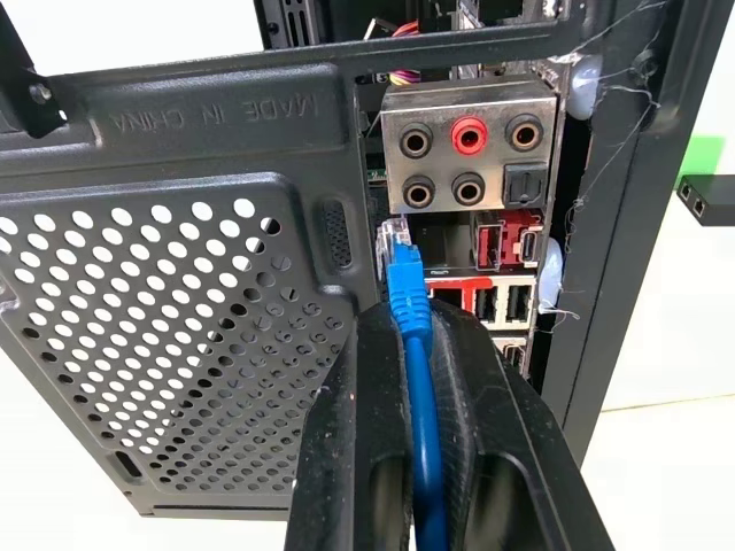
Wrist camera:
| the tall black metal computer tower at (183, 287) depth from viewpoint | 124 millimetres |
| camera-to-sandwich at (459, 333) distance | no sandwich in view |
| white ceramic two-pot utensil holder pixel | no white ceramic two-pot utensil holder visible |
